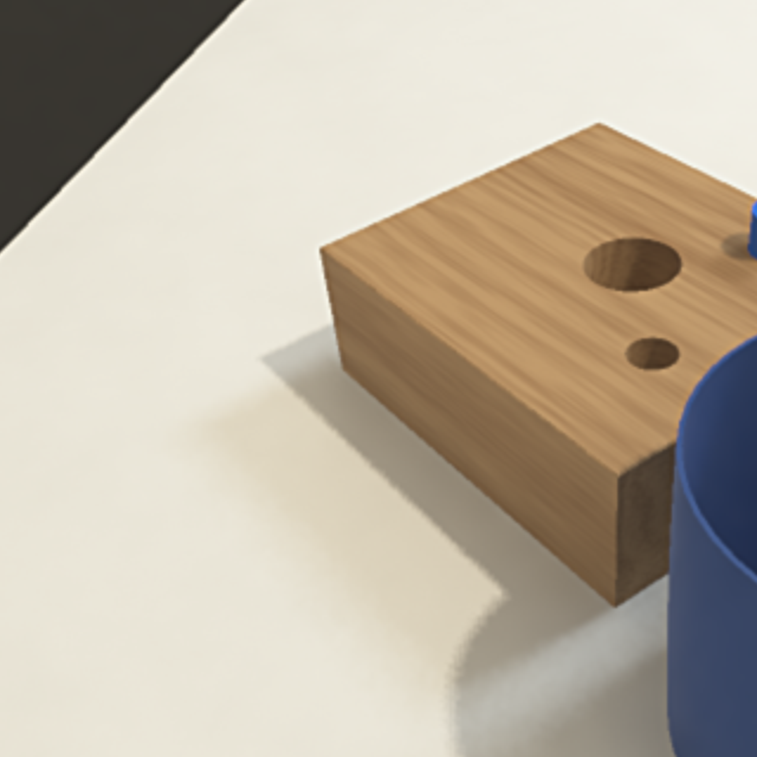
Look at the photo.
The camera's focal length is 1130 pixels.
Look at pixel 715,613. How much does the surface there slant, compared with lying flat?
Roughly 90°

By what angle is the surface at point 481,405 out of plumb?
Roughly 0°

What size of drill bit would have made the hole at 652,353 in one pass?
Roughly 1.4cm

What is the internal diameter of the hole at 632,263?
Roughly 2.8cm

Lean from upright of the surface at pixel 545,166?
Roughly 90°

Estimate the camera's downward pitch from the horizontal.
Roughly 38°

